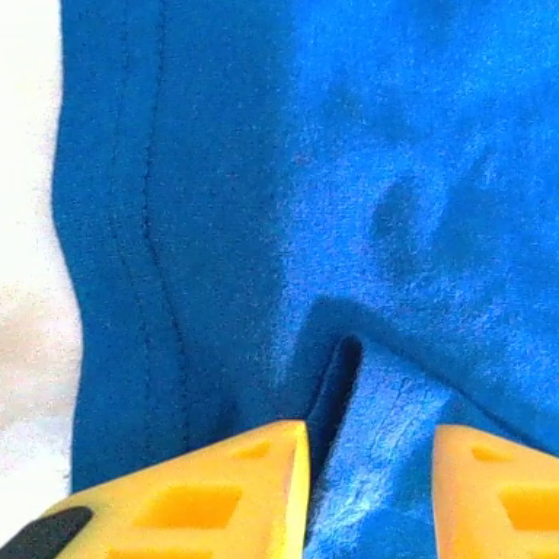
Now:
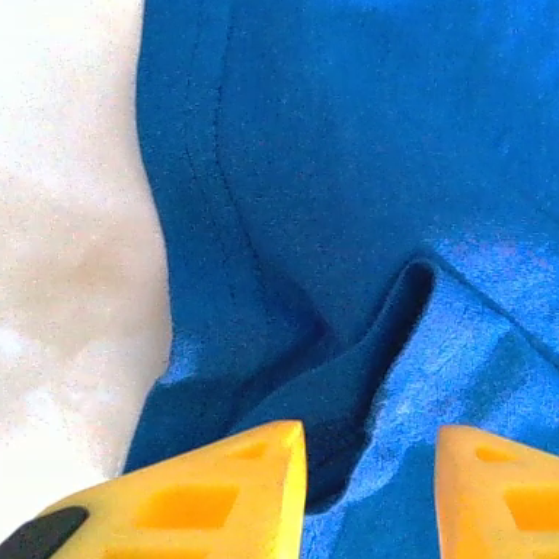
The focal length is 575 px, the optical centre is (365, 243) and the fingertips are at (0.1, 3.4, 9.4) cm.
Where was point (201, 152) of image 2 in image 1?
[128, 223]
